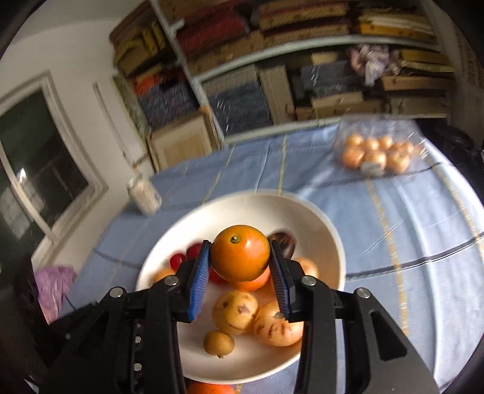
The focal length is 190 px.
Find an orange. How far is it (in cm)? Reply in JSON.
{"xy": [239, 251], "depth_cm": 10.1}
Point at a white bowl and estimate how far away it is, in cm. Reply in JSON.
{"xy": [264, 209], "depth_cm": 26.4}
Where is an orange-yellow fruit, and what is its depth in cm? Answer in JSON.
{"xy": [168, 270], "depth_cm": 22.3}
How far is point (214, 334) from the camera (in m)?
0.14
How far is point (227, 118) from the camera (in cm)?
124.3
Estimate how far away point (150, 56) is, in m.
1.02
